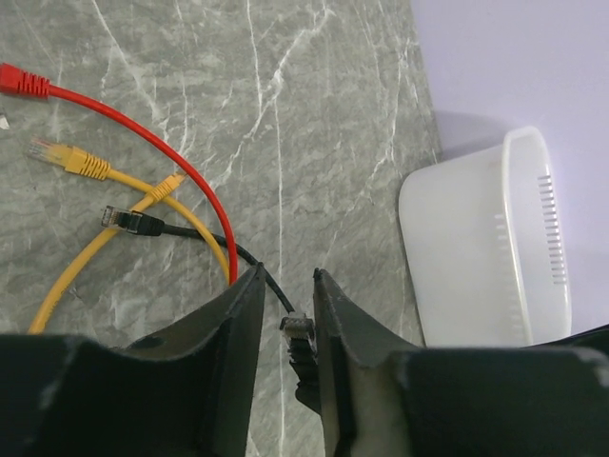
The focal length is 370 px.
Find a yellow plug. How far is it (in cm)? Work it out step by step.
Pixel: (77, 161)
Edges: (64, 170), (74, 147)
Span in pixels = √((74 − 64)² + (170 − 147)²) = 25 px
Physical span ≈ 1.5 cm
Distance = focal length × physical span ÷ span in pixels = 370 × 1.5 ÷ 25 = 22.2 cm
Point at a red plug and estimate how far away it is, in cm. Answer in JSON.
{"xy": [17, 81], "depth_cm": 19.9}
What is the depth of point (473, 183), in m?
0.425
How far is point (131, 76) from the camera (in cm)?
25.9
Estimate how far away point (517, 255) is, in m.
0.395
